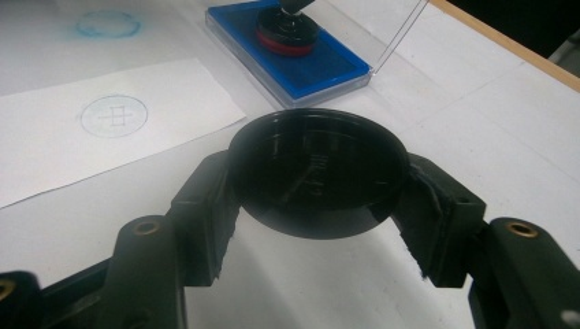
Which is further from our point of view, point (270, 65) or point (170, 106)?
point (270, 65)

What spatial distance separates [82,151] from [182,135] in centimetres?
5.6

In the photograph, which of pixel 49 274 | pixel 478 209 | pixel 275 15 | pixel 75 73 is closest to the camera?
pixel 478 209

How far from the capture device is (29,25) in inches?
9.17

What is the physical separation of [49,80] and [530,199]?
0.346 m

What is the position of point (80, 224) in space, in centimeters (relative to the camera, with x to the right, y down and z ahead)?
(-10.4, 3.0, 14.7)

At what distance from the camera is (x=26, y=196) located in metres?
0.150

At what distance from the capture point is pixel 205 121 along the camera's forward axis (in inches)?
7.99

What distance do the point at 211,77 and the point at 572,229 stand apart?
10.94 inches

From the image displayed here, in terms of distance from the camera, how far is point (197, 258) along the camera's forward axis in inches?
2.56

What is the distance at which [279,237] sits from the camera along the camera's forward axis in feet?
0.526

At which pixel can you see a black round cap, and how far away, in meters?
(315,170), 0.091 meters

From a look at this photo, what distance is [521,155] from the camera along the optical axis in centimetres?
24.0

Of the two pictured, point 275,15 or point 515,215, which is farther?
point 275,15

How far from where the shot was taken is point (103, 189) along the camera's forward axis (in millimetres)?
160

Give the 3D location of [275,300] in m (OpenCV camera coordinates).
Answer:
(-0.007, 0.064, 0.140)

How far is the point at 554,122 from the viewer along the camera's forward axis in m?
0.279

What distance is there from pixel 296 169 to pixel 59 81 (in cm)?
20.3
